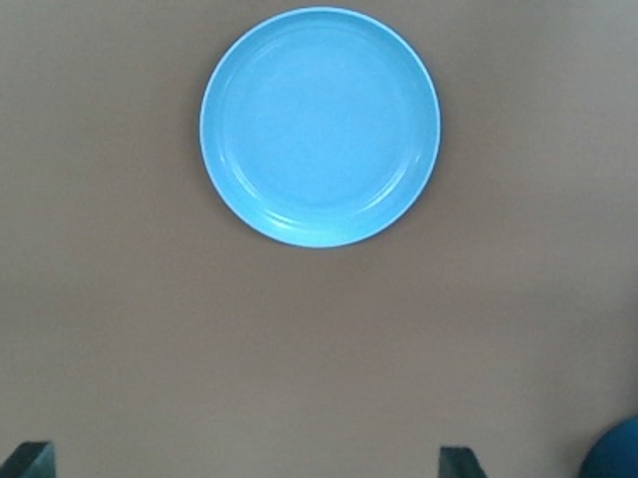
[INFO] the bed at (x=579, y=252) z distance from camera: can't see any bed
